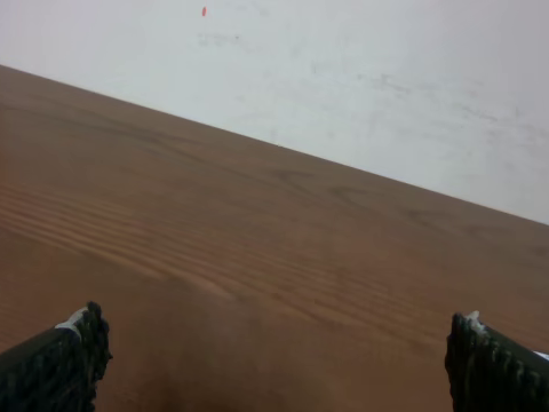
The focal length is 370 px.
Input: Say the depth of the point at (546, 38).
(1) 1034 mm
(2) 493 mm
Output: 2
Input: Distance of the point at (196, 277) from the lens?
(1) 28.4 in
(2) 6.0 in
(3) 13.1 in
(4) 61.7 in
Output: 3
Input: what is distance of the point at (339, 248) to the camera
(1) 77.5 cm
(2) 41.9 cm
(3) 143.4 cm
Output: 2
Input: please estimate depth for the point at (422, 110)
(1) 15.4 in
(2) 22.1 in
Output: 2
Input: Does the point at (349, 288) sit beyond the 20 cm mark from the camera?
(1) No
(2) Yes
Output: 2
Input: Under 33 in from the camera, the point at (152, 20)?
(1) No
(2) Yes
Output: 2
